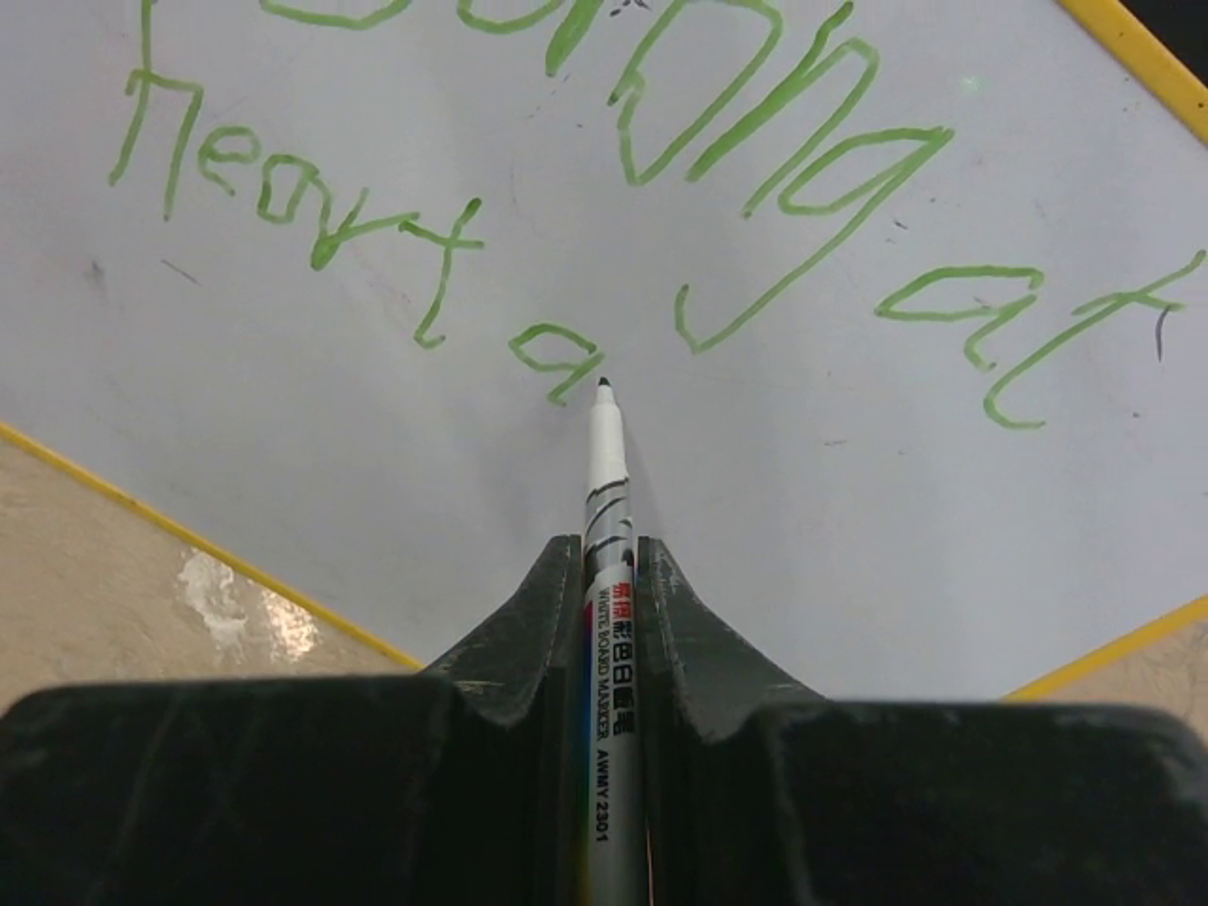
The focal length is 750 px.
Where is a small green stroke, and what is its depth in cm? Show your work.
Position in the image: (576, 369)
Edges: (536, 325), (578, 380)
Span in pixels = sqrt((578 - 536)^2 + (380 - 325)^2) = 69 px
Physical span: about 1.7 cm
Distance = focal length * physical span / span in pixels = 750 * 1.7 / 69 = 18.5 cm
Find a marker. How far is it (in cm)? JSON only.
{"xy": [618, 869], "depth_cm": 9.2}
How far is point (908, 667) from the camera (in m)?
0.215
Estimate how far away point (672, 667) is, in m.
0.087
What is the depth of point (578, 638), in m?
0.111
